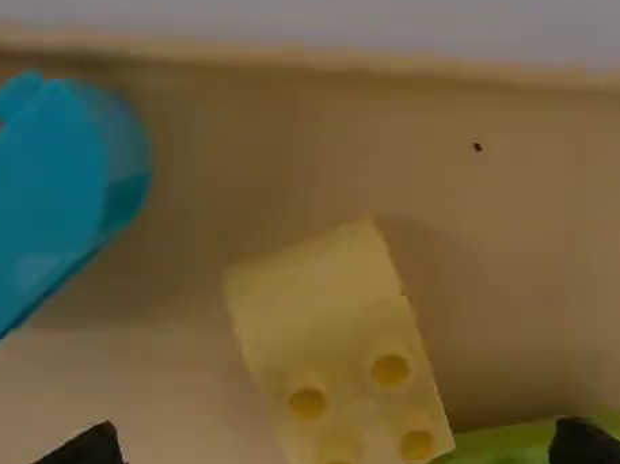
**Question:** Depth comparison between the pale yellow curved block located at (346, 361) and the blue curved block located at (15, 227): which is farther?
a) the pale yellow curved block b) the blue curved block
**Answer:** a

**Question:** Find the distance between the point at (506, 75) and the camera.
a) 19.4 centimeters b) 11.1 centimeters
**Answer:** b

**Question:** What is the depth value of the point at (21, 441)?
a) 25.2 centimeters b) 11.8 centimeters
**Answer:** b

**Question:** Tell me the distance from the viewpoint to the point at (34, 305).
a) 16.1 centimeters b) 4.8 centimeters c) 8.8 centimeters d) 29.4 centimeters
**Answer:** c

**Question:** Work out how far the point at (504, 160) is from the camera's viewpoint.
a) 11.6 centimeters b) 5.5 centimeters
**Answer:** a

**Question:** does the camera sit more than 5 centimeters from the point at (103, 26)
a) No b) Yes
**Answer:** b

